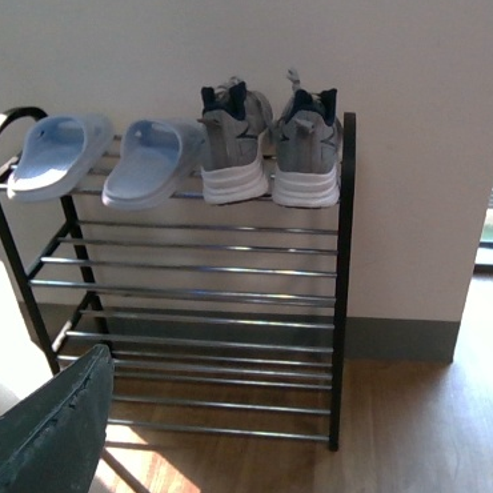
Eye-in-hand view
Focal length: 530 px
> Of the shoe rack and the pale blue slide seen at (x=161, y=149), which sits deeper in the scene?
The shoe rack is further.
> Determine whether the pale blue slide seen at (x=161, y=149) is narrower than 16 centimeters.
Yes.
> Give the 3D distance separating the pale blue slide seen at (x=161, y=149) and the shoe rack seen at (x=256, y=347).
About 50.3 centimeters apart.
